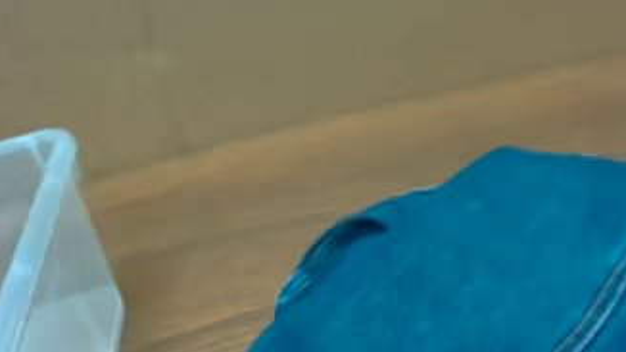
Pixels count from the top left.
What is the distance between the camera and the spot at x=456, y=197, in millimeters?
391
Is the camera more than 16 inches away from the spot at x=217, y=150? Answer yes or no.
yes
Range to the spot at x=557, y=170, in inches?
15.0
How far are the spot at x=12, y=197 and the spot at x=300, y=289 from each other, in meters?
0.211
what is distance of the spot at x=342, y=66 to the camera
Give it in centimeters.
62.5
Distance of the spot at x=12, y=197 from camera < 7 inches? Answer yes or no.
no
